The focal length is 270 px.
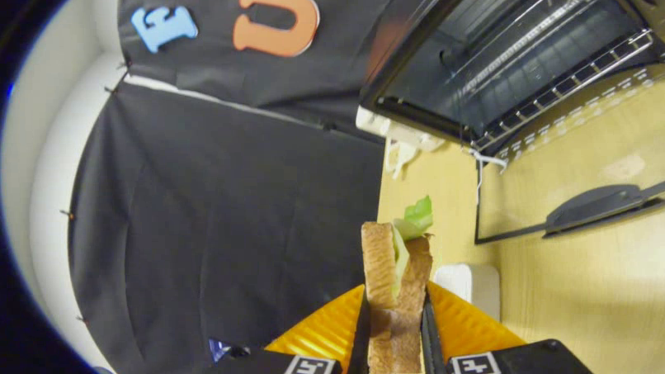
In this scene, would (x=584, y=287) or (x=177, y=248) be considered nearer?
(x=584, y=287)

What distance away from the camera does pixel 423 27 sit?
177mm

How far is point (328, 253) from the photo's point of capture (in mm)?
930

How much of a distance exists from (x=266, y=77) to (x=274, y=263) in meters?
0.74

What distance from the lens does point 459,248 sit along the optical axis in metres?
0.34

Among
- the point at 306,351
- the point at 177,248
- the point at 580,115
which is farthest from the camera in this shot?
the point at 177,248

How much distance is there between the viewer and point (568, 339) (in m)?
0.13

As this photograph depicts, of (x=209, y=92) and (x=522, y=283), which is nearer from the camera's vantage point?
(x=522, y=283)

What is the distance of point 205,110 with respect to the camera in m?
0.95

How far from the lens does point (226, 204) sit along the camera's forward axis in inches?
35.56

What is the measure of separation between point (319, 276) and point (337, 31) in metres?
0.91

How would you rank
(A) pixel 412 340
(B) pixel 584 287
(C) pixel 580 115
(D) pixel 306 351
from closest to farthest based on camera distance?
(D) pixel 306 351, (A) pixel 412 340, (B) pixel 584 287, (C) pixel 580 115

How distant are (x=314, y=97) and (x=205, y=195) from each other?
1.827 feet

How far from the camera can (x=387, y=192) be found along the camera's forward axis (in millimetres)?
656

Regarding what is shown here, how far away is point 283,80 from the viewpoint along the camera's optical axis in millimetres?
839

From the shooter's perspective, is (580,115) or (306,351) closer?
(306,351)

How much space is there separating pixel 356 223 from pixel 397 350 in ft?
2.85

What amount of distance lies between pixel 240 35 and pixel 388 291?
36.57 inches

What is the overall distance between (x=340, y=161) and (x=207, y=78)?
0.68 m

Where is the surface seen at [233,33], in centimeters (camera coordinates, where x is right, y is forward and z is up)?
(-37.3, 69.9, 56.8)

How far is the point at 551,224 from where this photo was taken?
0.20 metres

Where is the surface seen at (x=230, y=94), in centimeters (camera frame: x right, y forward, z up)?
(-42.5, 93.9, 40.3)

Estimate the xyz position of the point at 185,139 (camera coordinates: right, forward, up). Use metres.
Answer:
(-0.598, 0.915, 0.203)
